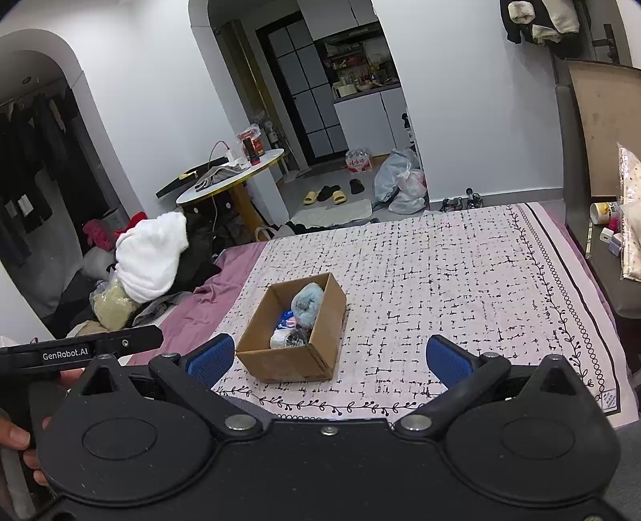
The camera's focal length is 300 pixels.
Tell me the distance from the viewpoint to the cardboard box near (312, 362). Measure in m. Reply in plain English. The distance between the lens and the cardboard box near (312, 362) is 0.450 metres.
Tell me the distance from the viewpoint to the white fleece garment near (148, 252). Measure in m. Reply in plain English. The distance between the lens and the white fleece garment near (148, 252) is 0.909 metres.
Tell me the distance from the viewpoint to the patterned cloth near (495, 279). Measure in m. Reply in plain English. The distance between the lens and the patterned cloth near (495, 279) is 0.549 metres.
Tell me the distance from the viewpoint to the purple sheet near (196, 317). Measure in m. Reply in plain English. The distance between the lens and the purple sheet near (196, 317) is 0.813 metres.
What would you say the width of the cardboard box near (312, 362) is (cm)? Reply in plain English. Edge to edge, the cardboard box near (312, 362) spans 18.1 centimetres.
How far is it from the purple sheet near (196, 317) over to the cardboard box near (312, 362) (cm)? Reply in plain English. Measured point to point, the purple sheet near (196, 317) and the cardboard box near (312, 362) are 51.4 centimetres apart.
